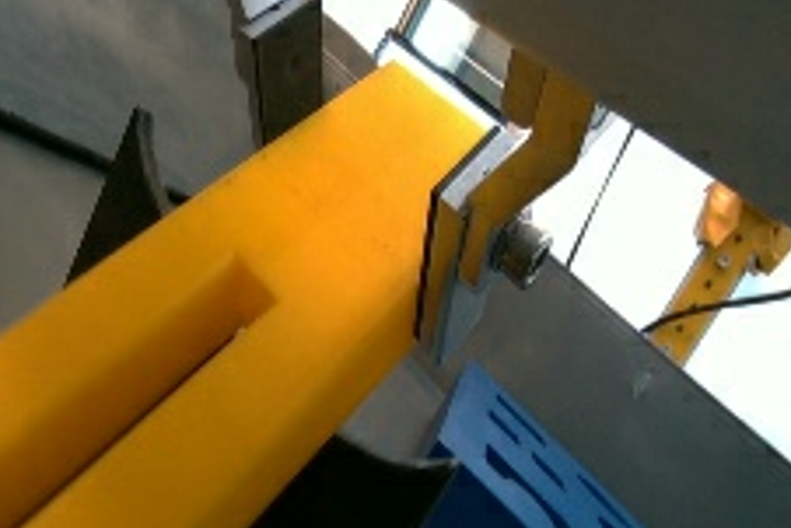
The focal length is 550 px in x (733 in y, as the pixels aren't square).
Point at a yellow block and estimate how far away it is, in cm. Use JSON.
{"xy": [316, 239], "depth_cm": 12.2}
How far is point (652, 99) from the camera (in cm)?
6.4
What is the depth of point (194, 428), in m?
0.101
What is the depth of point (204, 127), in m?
0.444
